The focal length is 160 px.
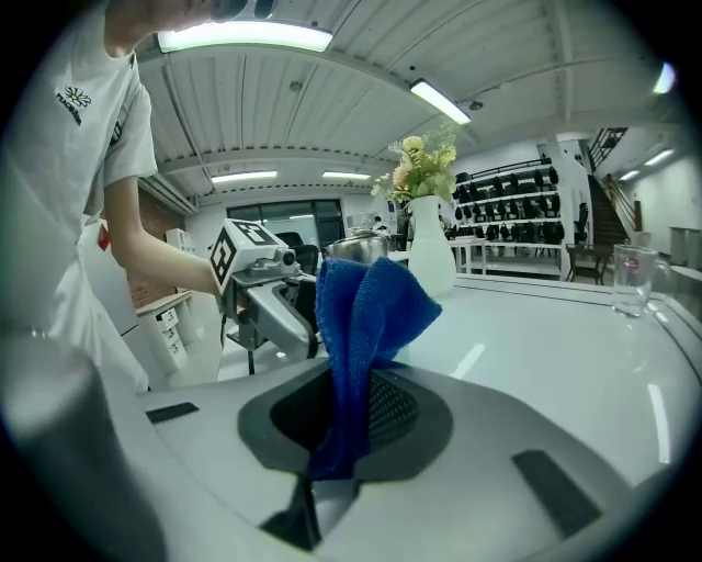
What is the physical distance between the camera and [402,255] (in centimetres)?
151.0

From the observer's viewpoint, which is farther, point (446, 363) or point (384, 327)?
point (446, 363)

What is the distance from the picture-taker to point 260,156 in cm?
225.4

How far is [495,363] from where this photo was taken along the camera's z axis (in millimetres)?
123

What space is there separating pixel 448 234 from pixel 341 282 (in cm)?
369.8

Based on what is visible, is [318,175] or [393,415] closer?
[393,415]

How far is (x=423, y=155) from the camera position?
251 millimetres

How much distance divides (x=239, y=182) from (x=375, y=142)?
318.0cm

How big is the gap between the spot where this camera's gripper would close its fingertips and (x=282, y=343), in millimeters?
50

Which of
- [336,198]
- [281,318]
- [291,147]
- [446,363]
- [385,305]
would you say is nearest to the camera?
[385,305]

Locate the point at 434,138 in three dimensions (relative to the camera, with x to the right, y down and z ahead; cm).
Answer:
(14.8, -25.0, 22.5)

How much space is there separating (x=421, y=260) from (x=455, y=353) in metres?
0.201

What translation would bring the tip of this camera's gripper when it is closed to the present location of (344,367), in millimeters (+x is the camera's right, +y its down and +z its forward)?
(3, -3, -21)

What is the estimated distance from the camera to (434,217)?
0.984 ft

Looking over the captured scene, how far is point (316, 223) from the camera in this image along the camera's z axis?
454.5 cm

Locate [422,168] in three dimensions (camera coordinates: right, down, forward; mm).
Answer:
(130, -202, 259)

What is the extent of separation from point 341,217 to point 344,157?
1.865 metres

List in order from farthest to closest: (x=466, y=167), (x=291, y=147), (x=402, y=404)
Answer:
(x=466, y=167) → (x=291, y=147) → (x=402, y=404)

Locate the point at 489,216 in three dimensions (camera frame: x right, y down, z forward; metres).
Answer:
(2.512, -1.120, 2.406)

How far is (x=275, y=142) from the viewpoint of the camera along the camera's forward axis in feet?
7.097

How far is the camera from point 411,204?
1.029 ft

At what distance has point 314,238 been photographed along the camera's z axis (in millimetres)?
4618

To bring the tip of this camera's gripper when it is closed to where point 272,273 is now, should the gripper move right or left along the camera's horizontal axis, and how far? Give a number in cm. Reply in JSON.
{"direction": "left", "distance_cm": 8.6}

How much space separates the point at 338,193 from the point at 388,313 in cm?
513.6

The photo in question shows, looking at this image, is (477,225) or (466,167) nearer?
(477,225)

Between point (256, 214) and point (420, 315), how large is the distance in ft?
16.580

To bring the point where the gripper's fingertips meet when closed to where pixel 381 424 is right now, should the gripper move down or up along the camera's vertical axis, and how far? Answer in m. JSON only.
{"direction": "down", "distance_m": 0.026}
